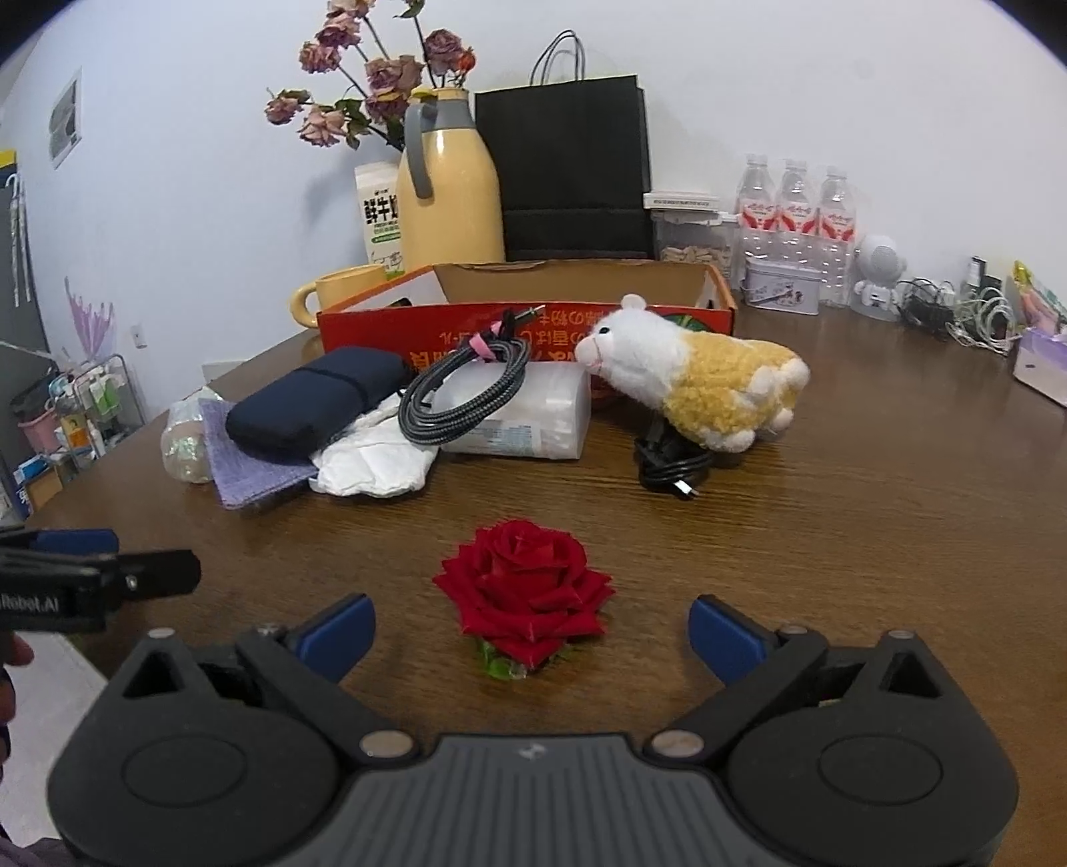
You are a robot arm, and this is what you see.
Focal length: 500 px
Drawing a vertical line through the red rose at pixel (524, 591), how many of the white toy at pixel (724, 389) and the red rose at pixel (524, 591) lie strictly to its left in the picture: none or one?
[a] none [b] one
[a]
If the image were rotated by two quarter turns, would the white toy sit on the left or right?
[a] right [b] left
[b]
